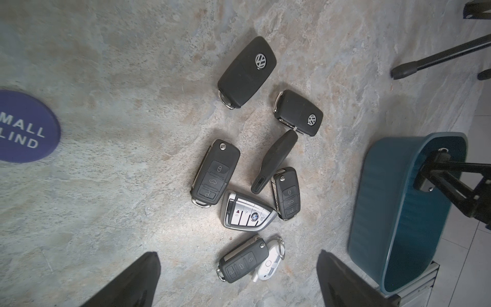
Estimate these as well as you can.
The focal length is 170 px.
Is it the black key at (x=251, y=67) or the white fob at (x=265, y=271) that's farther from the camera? the white fob
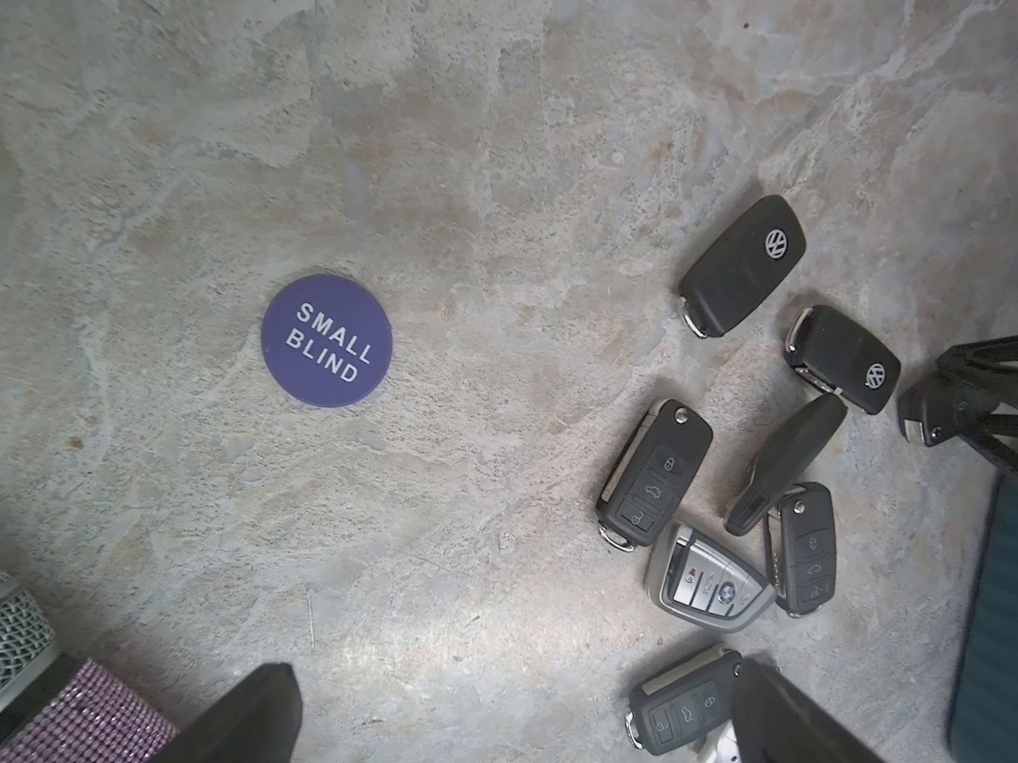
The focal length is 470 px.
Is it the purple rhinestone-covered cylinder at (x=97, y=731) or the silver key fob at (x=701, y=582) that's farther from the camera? the silver key fob
